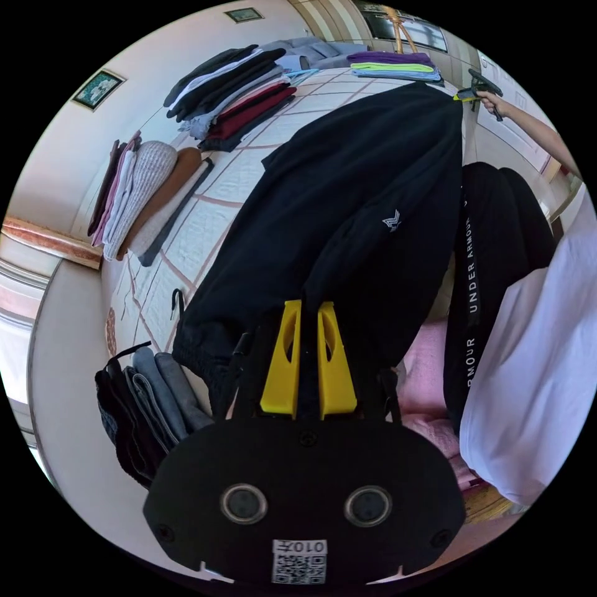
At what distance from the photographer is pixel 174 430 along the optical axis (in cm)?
19.4

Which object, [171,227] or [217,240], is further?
[171,227]

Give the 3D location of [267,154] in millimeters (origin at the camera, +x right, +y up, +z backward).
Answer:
(-91, 414, -370)

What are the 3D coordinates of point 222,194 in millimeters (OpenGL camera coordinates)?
(-215, 301, -396)

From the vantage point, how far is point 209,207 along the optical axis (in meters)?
0.41

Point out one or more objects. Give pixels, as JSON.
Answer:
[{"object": "black pants", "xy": [367, 206]}]

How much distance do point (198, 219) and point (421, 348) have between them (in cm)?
71.5

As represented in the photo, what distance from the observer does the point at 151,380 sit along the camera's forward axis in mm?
242

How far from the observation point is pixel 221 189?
0.41m

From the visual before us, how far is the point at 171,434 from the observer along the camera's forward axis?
0.18m

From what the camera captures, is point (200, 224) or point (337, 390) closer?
point (337, 390)

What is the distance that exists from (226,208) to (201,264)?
15.3cm

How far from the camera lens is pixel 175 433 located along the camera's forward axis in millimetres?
191

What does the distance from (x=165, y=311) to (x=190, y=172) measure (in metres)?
0.45

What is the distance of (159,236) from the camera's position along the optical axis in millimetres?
453

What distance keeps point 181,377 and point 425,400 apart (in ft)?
1.98

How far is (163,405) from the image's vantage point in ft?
0.71

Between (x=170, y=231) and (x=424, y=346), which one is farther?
(x=170, y=231)
